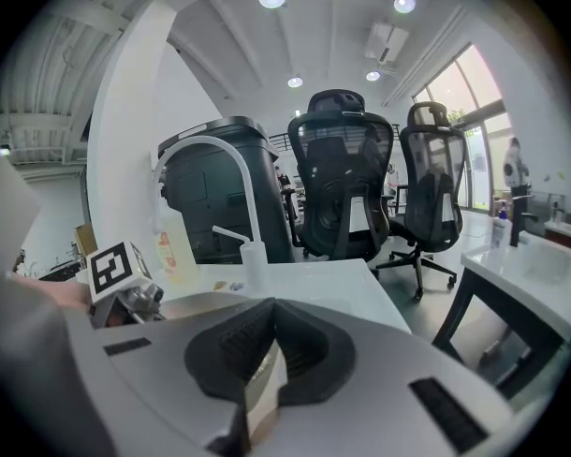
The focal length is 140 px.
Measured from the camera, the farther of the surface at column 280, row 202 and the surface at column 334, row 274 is the surface at column 280, row 202.
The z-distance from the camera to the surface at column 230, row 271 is 395mm.
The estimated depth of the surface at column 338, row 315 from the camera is 75mm.
